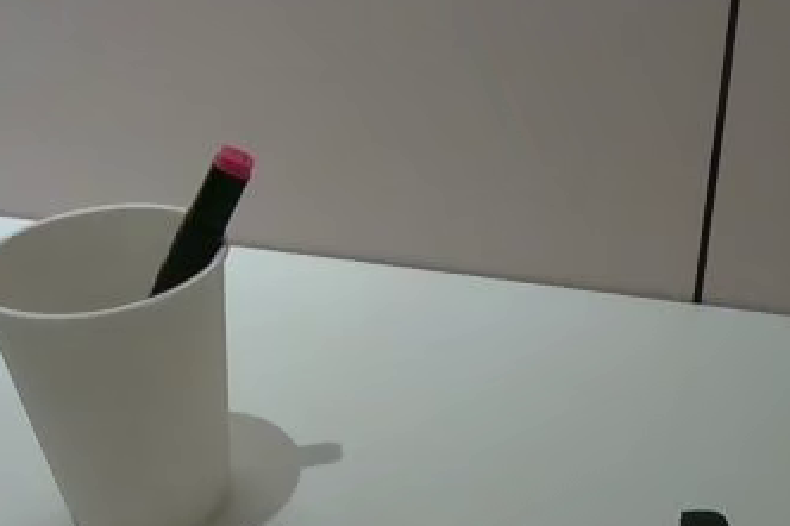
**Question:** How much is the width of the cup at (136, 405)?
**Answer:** 71 mm.

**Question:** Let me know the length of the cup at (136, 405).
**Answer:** 128 mm.

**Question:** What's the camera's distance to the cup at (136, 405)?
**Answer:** 314 mm.

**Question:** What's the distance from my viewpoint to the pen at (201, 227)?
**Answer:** 325 mm.

